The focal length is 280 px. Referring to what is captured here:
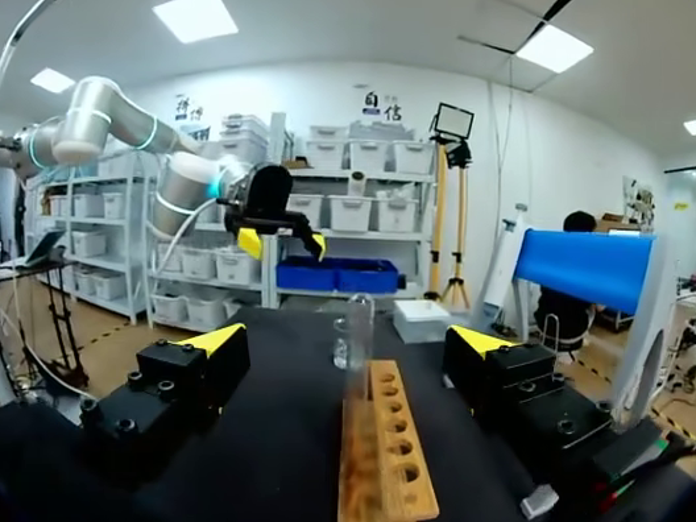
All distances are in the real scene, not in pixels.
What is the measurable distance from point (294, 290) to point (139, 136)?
1.512 m

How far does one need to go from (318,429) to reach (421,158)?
6.153 feet

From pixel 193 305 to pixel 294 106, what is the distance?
1.991 metres

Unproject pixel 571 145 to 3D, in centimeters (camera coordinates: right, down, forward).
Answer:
(269.5, -128.6, 231.0)

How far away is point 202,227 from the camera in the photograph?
6.327 feet

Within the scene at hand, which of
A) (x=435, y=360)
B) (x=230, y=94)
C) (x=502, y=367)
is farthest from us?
(x=230, y=94)

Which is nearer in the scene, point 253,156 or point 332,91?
point 253,156

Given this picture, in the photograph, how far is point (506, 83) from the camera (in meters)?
2.199

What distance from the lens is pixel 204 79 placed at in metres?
2.228

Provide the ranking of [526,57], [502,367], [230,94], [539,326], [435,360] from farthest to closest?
[230,94]
[526,57]
[539,326]
[435,360]
[502,367]

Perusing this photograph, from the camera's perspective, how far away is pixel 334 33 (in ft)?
5.818

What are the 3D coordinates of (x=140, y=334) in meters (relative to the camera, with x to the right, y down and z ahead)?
(-1.793, 0.694, 1.871)

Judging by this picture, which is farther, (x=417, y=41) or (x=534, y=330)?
(x=534, y=330)

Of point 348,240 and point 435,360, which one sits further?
point 348,240

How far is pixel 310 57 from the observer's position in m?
2.170

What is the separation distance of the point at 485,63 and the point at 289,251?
2.625m

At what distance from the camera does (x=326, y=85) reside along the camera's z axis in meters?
2.258

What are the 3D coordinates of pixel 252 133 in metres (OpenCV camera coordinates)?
(-0.732, -0.951, 1.865)

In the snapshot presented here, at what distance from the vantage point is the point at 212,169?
18.90 inches

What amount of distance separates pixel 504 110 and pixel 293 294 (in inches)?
110.22

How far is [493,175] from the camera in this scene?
92.48 inches

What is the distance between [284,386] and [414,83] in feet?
9.045

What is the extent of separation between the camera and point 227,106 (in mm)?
2276
